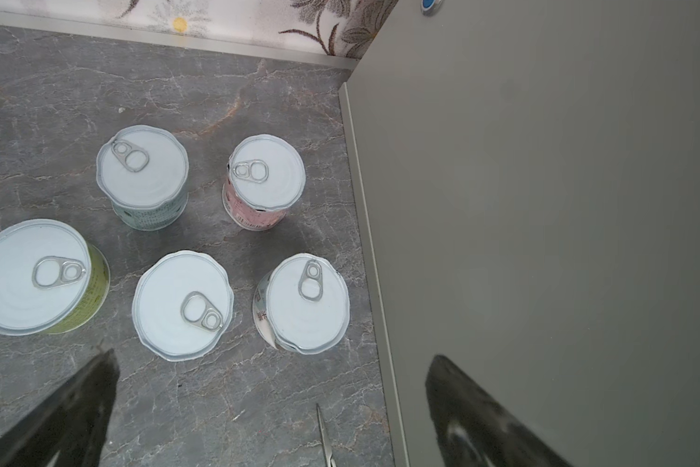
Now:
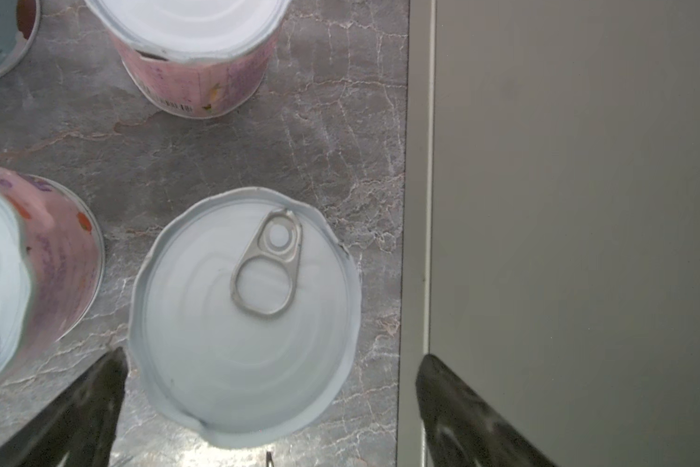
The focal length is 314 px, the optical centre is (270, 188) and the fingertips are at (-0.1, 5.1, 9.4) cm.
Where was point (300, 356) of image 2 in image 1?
[328, 314]
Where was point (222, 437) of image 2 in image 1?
[305, 351]
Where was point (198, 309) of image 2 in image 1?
[288, 298]
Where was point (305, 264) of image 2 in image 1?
[324, 279]
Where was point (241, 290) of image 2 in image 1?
[302, 290]
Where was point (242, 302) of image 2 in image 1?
[303, 294]
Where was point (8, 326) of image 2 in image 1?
[226, 311]
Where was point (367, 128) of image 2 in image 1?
[339, 225]
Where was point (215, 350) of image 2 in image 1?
[296, 314]
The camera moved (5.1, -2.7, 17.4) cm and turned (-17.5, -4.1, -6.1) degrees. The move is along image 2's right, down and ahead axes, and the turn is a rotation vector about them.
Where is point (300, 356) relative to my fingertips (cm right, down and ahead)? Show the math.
Match in image 1: (328, 314)
Lens distortion: small
Corrected for the turn = (328, 314) rotated by (17.5, 4.1, 6.1) degrees = (339, 219)
Parallax in y = 219 − 356 = -137 px
Pixels from centre = 219 − 188 = 31 px
Depth = (focal length × move down − pixels from centre × move ahead) ÷ parallax = (314 × (-2.7) − 31 × 17.4) ÷ (-137) = (-847.8 − 539.4) ÷ (-137) = -1387.2 ÷ (-137) = 10.1 cm
Right of the camera ≈ 1.0 cm
Down from the camera ≈ 5.1 cm
Offset = (right, down, depth) − fingertips = (1.0, 5.1, 10.1) − (-0.1, 5.1, 9.4) = (1.1, 0.0, 0.7) cm
Between the fingers? maybe
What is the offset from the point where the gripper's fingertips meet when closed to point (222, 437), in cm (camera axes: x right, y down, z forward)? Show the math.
Match in image 1: (305, 351)
Lens distortion: small
Corrected for the turn = (305, 351) rotated by (17.5, 4.1, 6.1) degrees = (312, 247)
Parallax in y = 247 − 437 = -190 px
Pixels from centre = 247 − 188 = 59 px
Depth = (focal length × move down − pixels from centre × move ahead) ÷ parallax = (314 × (-2.7) − 59 × 17.4) ÷ (-190) = (-847.8 − 1026.6) ÷ (-190) = -1874.4 ÷ (-190) = 9.9 cm
Right of the camera ≈ -1.5 cm
Down from the camera ≈ 7.4 cm
Offset = (right, down, depth) − fingertips = (-1.5, 7.4, 9.9) − (-0.1, 5.1, 9.4) = (-1.4, 2.3, 0.5) cm
Between the fingers? no
